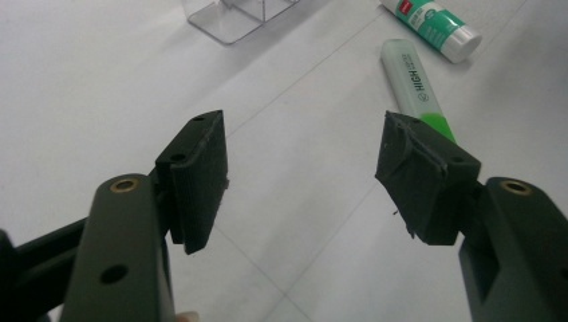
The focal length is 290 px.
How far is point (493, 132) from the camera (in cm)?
20.0
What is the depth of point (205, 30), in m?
0.248
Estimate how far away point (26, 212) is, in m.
0.163
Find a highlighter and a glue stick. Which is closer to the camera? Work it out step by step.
Highlighter: at (414, 86), depth ≈ 20.1 cm
Glue stick: at (430, 20), depth ≈ 23.2 cm
Comparison: 20.1 < 23.2
Closer: highlighter
